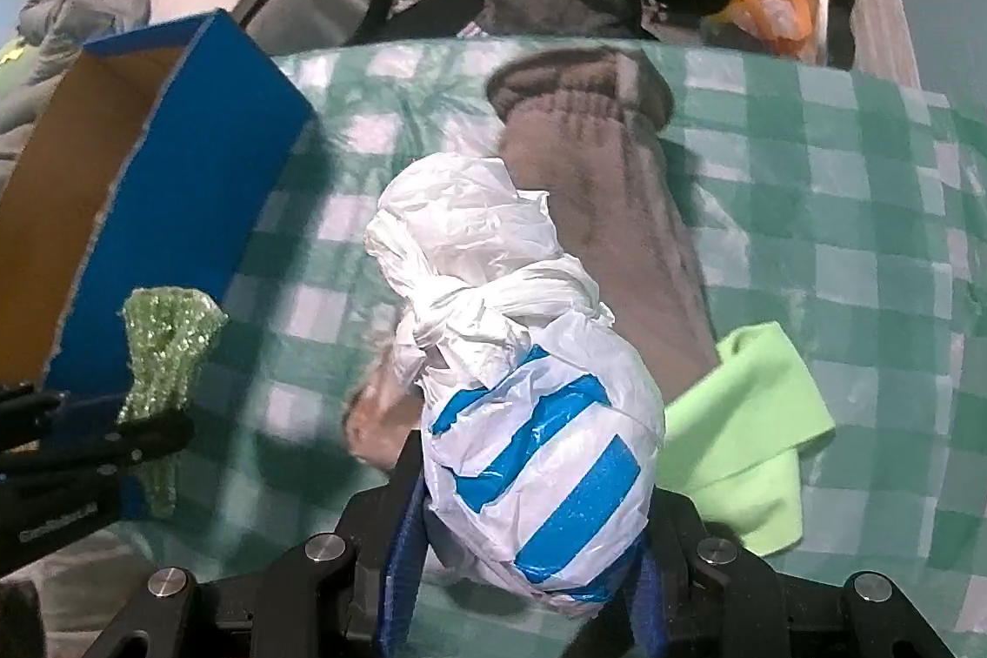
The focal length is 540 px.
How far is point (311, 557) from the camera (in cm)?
7.5
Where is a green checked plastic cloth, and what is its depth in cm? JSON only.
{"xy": [913, 237], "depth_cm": 22.3}
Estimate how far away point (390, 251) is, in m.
0.11
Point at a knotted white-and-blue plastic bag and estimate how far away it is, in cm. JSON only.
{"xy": [541, 410], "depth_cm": 8.8}
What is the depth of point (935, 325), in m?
0.21
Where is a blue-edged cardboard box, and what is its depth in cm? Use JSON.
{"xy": [150, 166], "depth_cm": 22.2}
